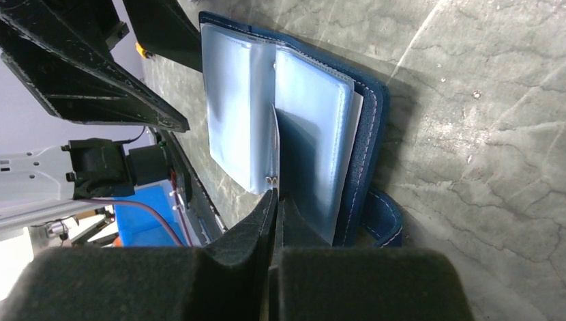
What distance separates the bench seen at (473, 134) from the camera? Tell me briefly.
3.2 inches, roughly.
If you stretched a string from the bench seen at (473, 134) straight to the point at (151, 253), how long would it be? Tell me briefly.
3.3 inches or so.
Say the depth of the point at (151, 253). Tell me briefly.
It's about 1.3 inches away.
Please report the distance between the lens and the point at (195, 126). Tell me briefly.
The camera is 13.9 inches from the point at (195, 126).
Could you check if the point at (26, 283) is closer to the camera than 2.5 inches? Write 1 for yes and 0 for no.
1
